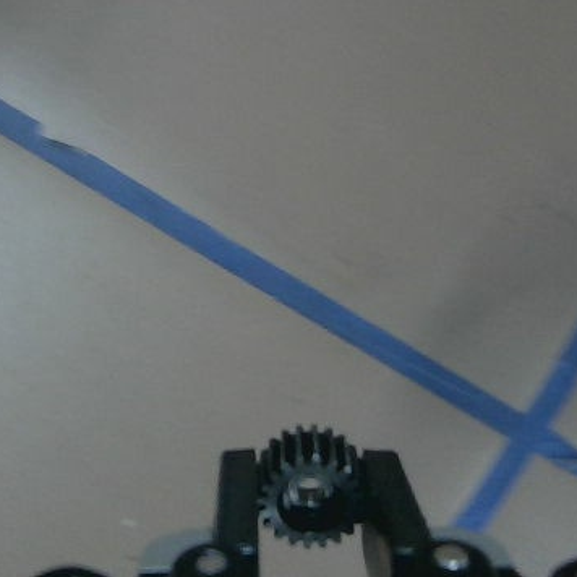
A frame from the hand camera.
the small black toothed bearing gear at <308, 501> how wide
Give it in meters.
0.019 meters
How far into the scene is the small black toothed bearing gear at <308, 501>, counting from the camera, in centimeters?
14.8 centimeters
